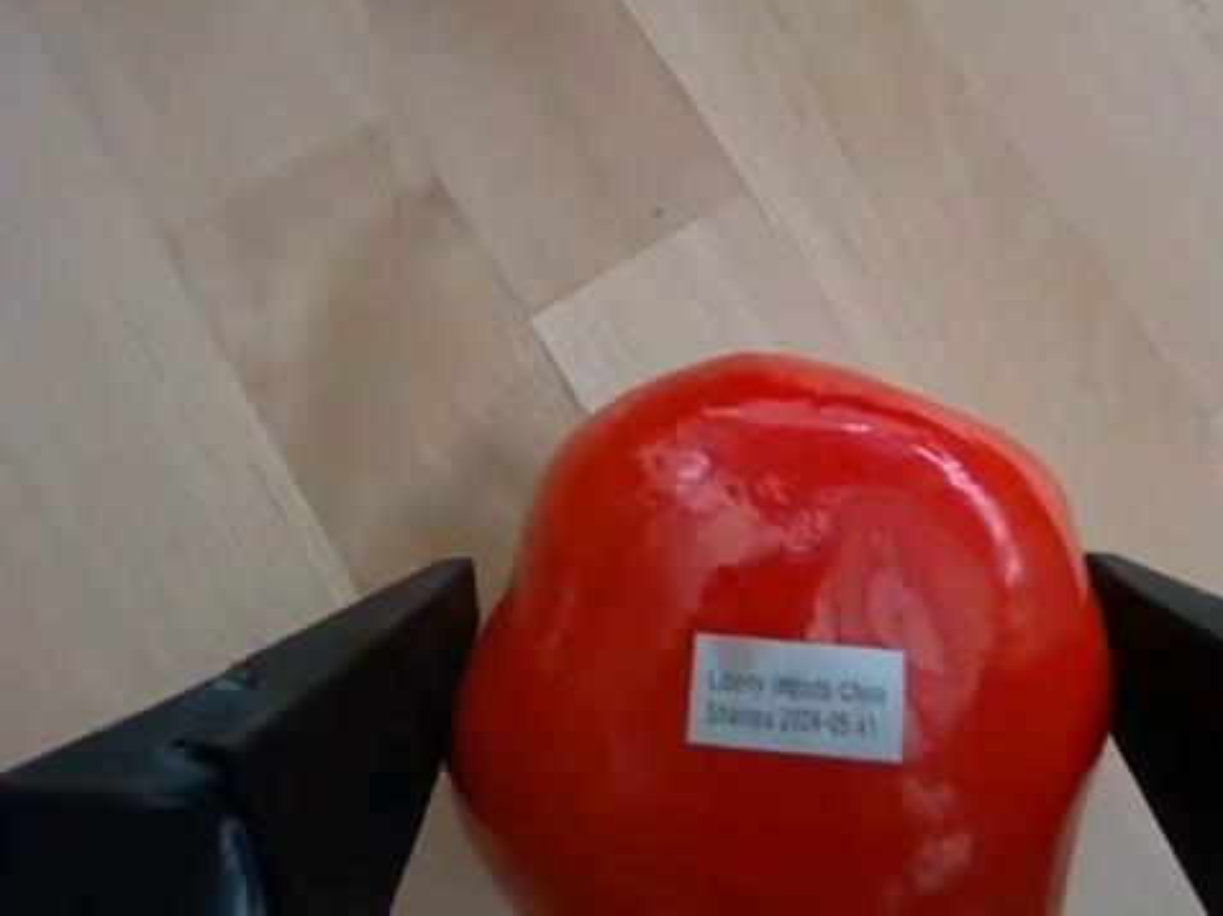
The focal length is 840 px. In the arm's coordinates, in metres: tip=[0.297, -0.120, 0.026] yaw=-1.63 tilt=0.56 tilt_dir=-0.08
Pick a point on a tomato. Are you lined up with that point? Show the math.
Tomato: pixel (775, 504)
Where the gripper would land: (774, 601)
Gap right in the picture: about -0.004 m
Gap up in the picture: about 0.009 m
Picture right, in the arm's axes = (cos(yaw), sin(yaw)) = (cos(-1.63), sin(-1.63)) = (-0.059, -0.998)
Picture up, in the arm's axes = (-sin(yaw), cos(yaw)) = (0.998, -0.059)
Move = gap right * picture right + gap up * picture up = -0.004 * (-0.059, -0.998) + 0.009 * (0.998, -0.059) = (0.009, 0.003) m
New position = tip + move = (0.297, -0.120) + (0.009, 0.003) = (0.306, -0.117) m
Distance to move = sqrt(0.009^2 + 0.003^2) = 0.009 m
Lined up (within 0.02 m)? 0.009 < 0.02, so yes
